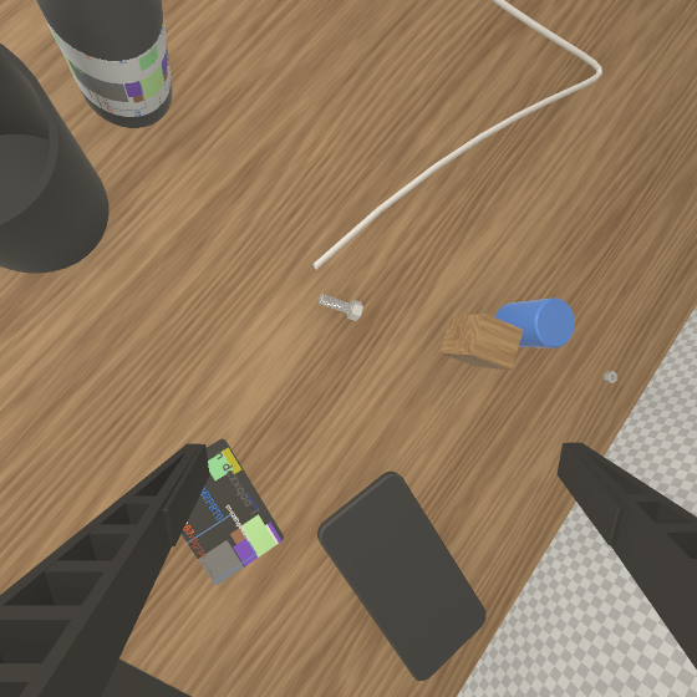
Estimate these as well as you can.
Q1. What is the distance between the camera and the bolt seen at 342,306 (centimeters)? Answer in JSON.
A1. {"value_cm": 31.0}

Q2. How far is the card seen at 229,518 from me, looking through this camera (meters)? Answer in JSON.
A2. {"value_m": 0.297}

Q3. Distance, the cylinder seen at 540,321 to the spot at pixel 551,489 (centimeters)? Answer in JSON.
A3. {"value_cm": 16.5}

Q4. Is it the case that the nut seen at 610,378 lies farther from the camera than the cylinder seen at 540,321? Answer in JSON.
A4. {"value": true}

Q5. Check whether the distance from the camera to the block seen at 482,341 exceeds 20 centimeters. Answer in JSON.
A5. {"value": true}

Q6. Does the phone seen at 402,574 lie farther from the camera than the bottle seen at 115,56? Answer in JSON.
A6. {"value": true}

